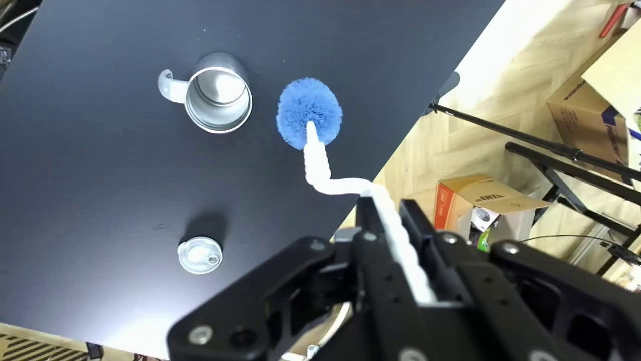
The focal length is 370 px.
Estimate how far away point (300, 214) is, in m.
0.858
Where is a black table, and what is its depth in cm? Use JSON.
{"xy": [110, 165], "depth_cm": 67.8}
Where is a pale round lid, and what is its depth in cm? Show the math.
Pixel: (196, 255)
Endpoints: (178, 259), (222, 251)
Size in the image = √((222 - 178)² + (259 - 251)²) = 45 px
Actual size ≈ 9.2 cm
Depth = focal length × actual size / size in the image = 370 × 9.2 / 45 = 75.6 cm
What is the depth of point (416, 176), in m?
1.859
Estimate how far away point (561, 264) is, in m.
0.112
